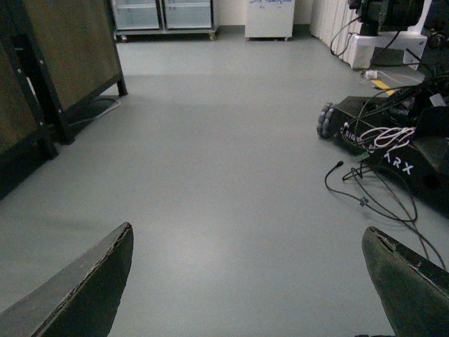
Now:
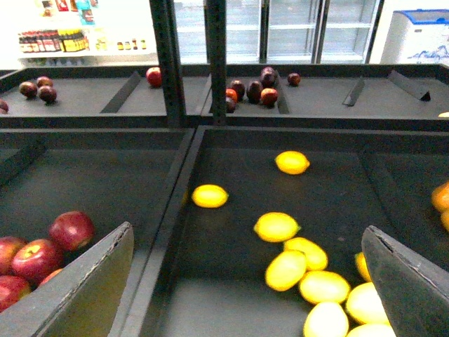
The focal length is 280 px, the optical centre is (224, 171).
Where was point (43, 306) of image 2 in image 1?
on the gripper
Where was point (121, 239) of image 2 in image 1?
on the gripper
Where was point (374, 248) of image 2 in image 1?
on the gripper
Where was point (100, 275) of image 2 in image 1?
on the gripper
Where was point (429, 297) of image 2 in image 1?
on the gripper
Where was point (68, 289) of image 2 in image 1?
on the gripper
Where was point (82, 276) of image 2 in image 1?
on the gripper
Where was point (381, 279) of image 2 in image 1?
on the gripper
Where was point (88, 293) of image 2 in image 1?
on the gripper
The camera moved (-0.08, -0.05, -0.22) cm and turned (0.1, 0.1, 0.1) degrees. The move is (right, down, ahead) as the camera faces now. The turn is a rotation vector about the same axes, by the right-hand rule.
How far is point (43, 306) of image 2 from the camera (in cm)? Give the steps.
In image 1: it moves with the camera, so can't triangulate
Depth ≈ 6.2 cm
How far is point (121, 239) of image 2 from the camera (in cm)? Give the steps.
In image 1: it moves with the camera, so can't triangulate
Depth ≈ 8.8 cm
